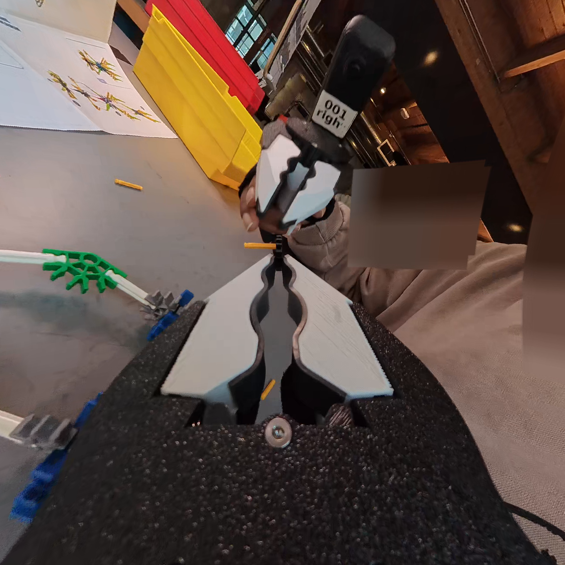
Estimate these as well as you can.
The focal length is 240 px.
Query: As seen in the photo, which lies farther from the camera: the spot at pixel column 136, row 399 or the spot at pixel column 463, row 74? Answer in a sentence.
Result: The spot at pixel column 463, row 74 is deeper.
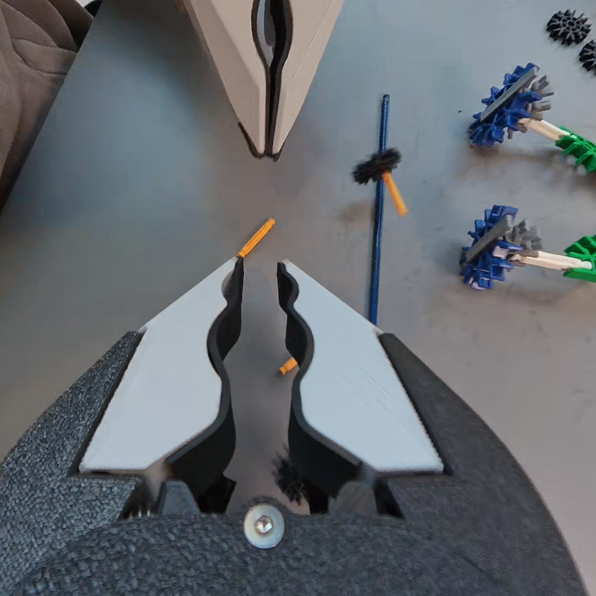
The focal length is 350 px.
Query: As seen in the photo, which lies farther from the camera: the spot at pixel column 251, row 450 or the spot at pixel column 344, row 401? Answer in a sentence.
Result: The spot at pixel column 251, row 450 is deeper.
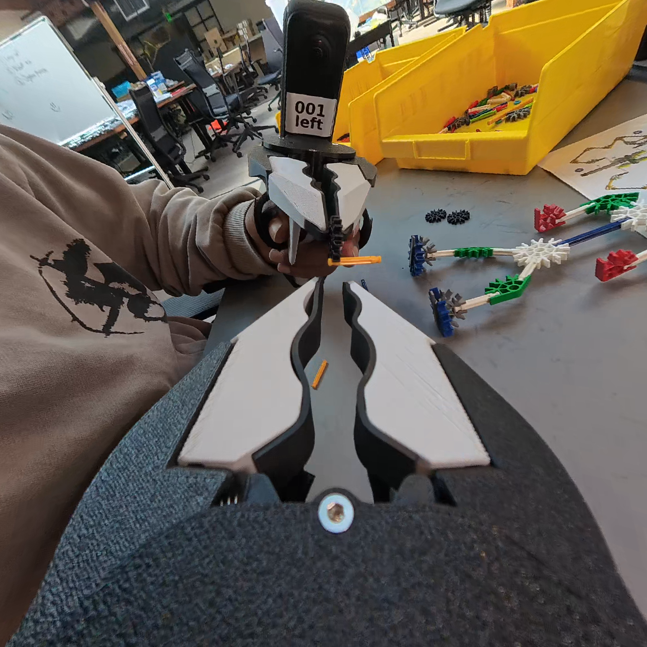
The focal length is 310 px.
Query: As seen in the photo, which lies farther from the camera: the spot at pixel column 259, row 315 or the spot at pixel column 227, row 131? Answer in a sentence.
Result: The spot at pixel column 227, row 131 is deeper.
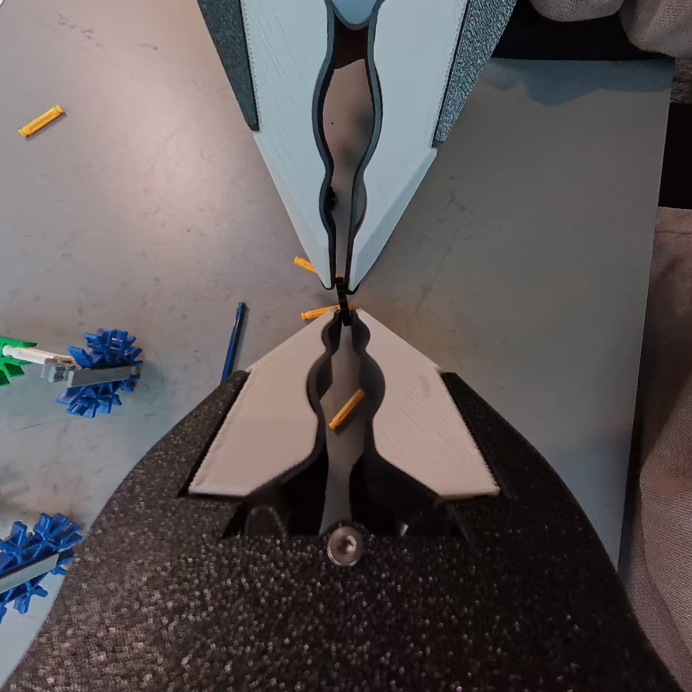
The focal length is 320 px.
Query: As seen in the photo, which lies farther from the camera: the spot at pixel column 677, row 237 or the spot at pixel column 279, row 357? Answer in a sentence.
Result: The spot at pixel column 677, row 237 is deeper.
